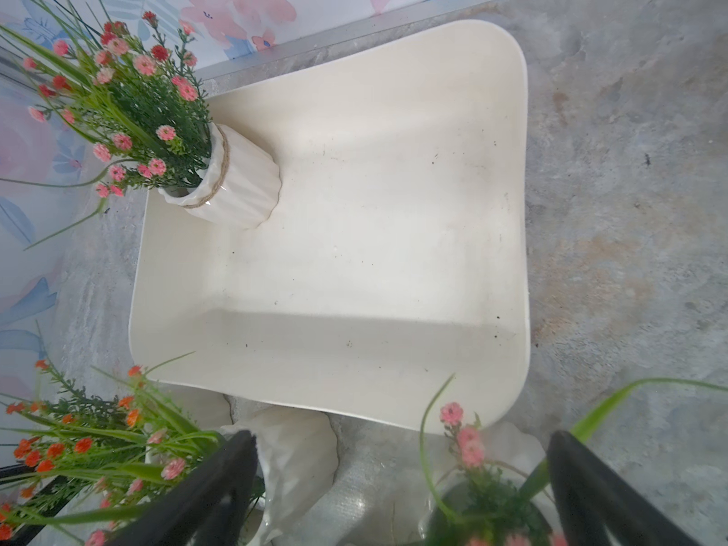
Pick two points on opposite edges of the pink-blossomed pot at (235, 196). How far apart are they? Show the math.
Physical size ~ 8.5 cm
Edges: (202, 219), (253, 143)
Size in pixels = sqrt((253 - 202)**2 + (219 - 143)**2) = 92 px
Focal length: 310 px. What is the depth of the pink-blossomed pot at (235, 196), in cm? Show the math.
Depth = focal length * physical size / size in pixels = 310 * 8.5 / 92 = 28.6 cm
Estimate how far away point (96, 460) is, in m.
0.198
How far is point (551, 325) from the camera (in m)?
0.235
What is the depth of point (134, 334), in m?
0.280
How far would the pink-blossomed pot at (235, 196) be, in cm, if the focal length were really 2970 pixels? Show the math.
Depth = focal length * physical size / size in pixels = 2970 * 8.5 / 92 = 274.4 cm
